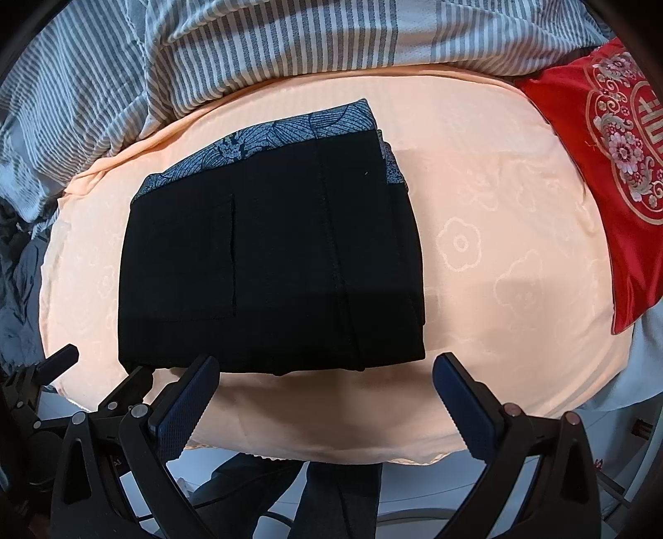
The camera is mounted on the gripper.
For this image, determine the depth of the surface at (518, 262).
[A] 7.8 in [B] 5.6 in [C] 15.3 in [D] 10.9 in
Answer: A
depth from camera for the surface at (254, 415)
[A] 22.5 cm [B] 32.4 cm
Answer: A
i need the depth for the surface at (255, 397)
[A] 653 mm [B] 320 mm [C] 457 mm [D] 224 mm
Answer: D
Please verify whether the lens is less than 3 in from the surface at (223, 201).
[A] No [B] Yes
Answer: A
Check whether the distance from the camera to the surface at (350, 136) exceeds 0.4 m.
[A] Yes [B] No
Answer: B
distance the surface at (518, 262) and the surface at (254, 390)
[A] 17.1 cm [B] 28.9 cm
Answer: B
